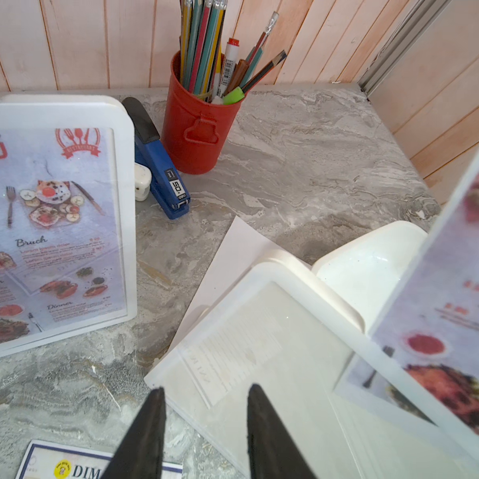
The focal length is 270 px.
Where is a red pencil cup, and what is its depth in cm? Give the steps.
Location: (198, 122)
Edges: (166, 106), (227, 132)
Apparent size = √((227 - 166)² + (132 - 106)²) = 66 px
True size ≈ 8.0 cm
Depth = focal length × true size / apparent size = 270 × 8.0 / 66 = 32.7 cm
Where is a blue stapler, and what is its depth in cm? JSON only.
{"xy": [169, 190], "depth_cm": 32.7}
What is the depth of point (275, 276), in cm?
12.4
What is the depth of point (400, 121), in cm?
61.8
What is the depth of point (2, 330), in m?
0.219
